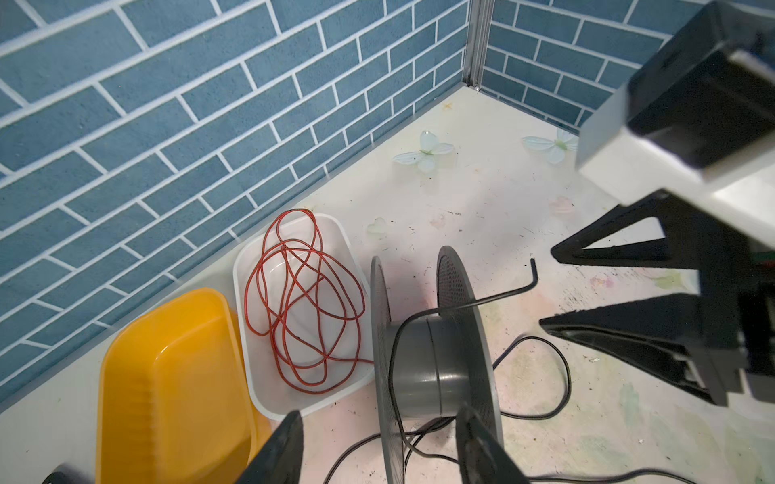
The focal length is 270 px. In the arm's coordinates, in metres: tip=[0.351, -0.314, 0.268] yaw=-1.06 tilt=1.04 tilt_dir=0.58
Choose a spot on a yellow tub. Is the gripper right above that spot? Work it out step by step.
Yellow tub: at (168, 377)
Spot straight below the gripper: (388, 433)
Offset right in the picture ≈ -0.322 m
Offset up in the picture ≈ 0.076 m
Picture right, in the arm's axes = (cos(yaw), sin(yaw)) = (cos(-1.06), sin(-1.06)) = (0.489, -0.872)
Picture up, in the arm's axes = (-sin(yaw), cos(yaw)) = (0.872, 0.489)
Move = offset right × picture right + offset up × picture up = -0.322 × (0.489, -0.872) + 0.076 × (0.872, 0.489) = (-0.091, 0.318) m
Target = tip + move = (0.351, -0.314) + (-0.091, 0.318) = (0.260, 0.004) m
Length of the move = √((-0.091)² + 0.318²) = 0.331 m
Lined up (within 0.02 m)? 0.331 ≥ 0.02, so no
